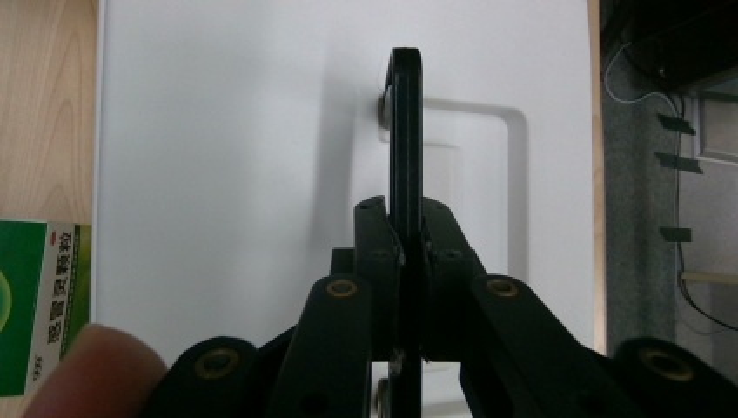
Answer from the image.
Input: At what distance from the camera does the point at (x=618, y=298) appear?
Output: 114 cm
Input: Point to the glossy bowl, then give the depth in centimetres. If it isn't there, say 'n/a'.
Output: n/a
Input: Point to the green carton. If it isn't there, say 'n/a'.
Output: (x=39, y=305)
